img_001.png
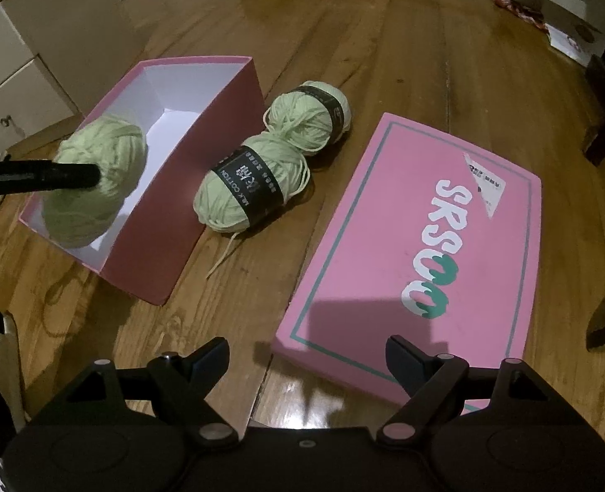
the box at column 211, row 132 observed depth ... 27.8 cm
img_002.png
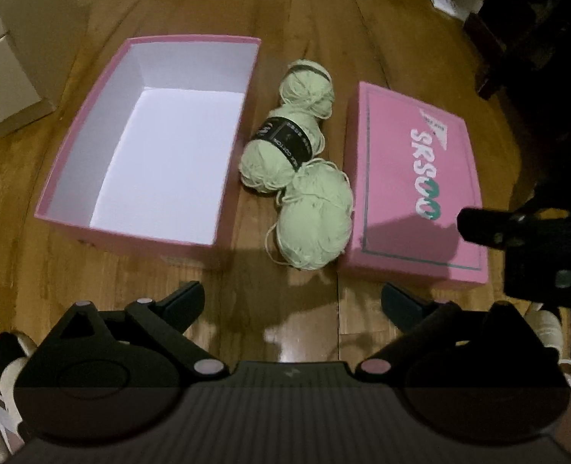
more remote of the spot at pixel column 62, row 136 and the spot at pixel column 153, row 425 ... The spot at pixel column 62, row 136
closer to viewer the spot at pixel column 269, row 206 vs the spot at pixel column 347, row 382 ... The spot at pixel column 347, row 382
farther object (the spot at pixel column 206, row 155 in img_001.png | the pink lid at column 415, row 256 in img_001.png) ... The spot at pixel column 206, row 155 in img_001.png
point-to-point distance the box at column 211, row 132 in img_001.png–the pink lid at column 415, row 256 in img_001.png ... 21.8 cm
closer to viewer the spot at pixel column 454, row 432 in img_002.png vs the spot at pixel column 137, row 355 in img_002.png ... The spot at pixel column 454, row 432 in img_002.png
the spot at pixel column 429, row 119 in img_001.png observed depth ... 36.9 cm
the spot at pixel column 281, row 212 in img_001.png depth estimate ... 31.7 cm
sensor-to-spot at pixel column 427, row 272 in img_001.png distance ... 23.3 cm
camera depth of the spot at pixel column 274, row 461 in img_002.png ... 3.8 cm
